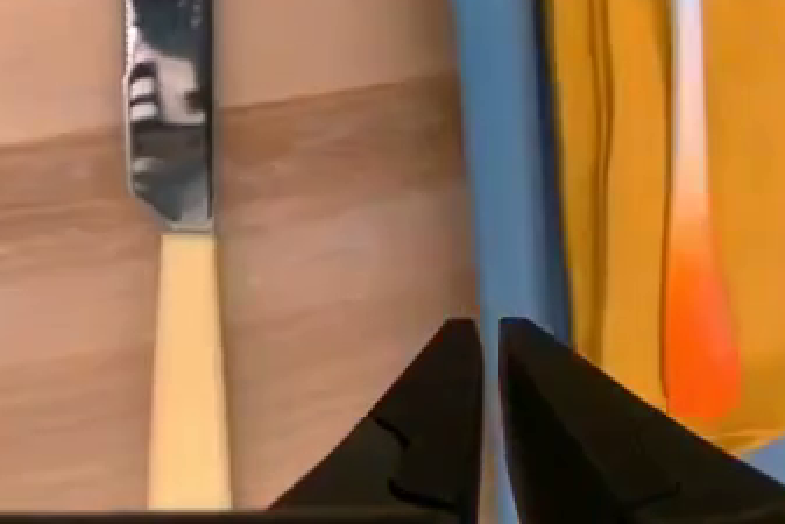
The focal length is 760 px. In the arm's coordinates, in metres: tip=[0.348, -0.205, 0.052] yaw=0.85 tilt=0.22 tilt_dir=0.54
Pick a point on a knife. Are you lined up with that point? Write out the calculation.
Knife: at (178, 182)
Going straight down, the gripper lands at: (401, 192)
Gap right in the picture ≈ -0.046 m
Gap up in the picture ≈ 0.006 m
Picture right, in the arm's axes = (cos(yaw), sin(yaw)) = (cos(0.85), sin(0.85)) = (0.660, 0.751)
Picture up, in the arm's axes = (-sin(yaw), cos(yaw)) = (-0.751, 0.660)
Move = gap right × picture right + gap up × picture up = -0.046 × (0.660, 0.751) + 0.006 × (-0.751, 0.660) = (-0.035, -0.031) m
Goal = tip + move = (0.348, -0.205) + (-0.035, -0.031) = (0.313, -0.236) m
Length of the move = √((-0.035)² + (-0.031)²) = 0.047 m
Lined up (within 0.02 m)? 0.047 ≥ 0.02, so no
